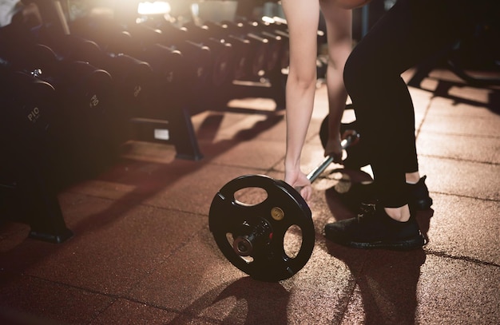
Input: For a 0.2 m opening, is the black sneaker located at <375, 231> narrow enough? Yes or no?
Output: yes
Input: I'd like the real length of the shoe sole located at <388, 245>, please. A rough figure will do.
Output: 0.2 m
Input: Tell me the distance from the camera to the shoe sole located at <388, 245>. A rough figure will do.
Output: 1.7 m
Input: I want to know how far the black sneaker located at <375, 231> is from the camera. A rough figure will do.
Output: 1.7 m
